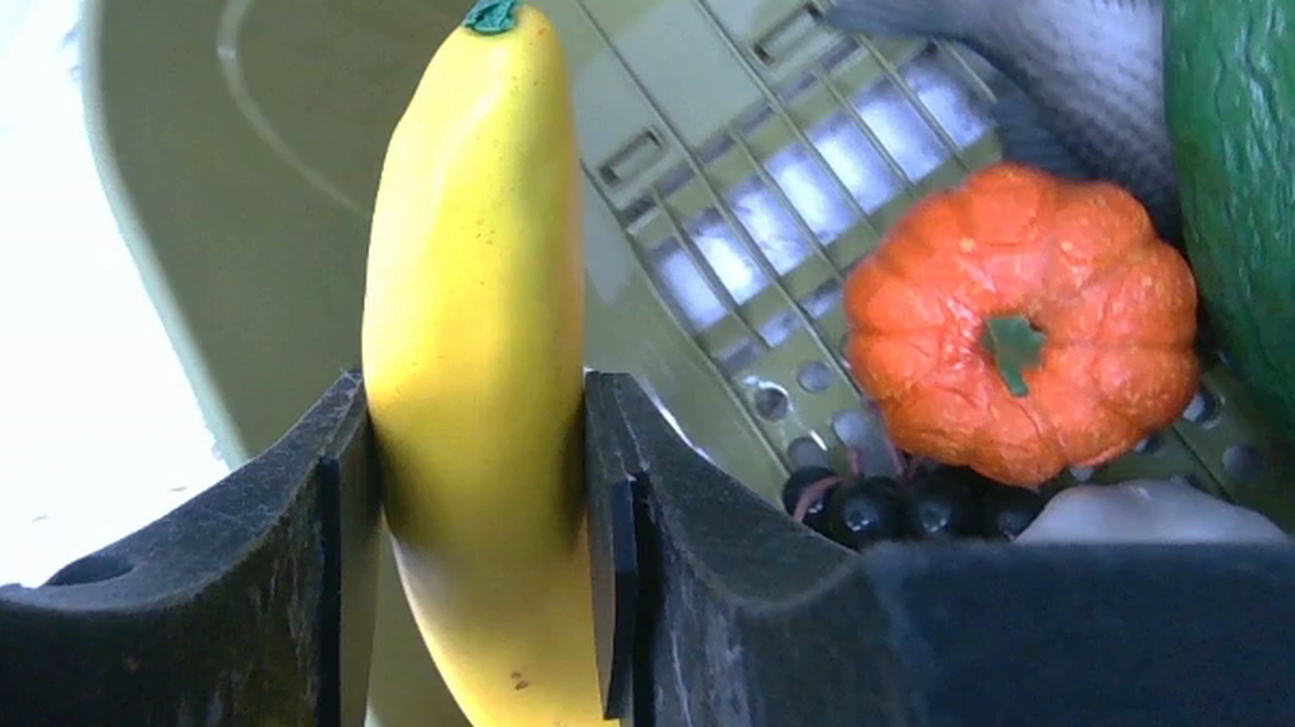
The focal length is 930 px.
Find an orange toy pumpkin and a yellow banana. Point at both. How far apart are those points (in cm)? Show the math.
Orange toy pumpkin: at (1023, 294), depth ≈ 21.2 cm
Yellow banana: at (472, 290), depth ≈ 11.0 cm
Difference across the image ≈ 12.0 cm
Depth difference = 21.2 − 11.0 = 10.2 cm
Distance = √(difference across the image² + depth difference²) = √(12.0² + 10.2²) = 15.7 cm
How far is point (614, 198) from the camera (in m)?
0.32
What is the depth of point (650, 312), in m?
0.31
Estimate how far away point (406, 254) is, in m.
0.11
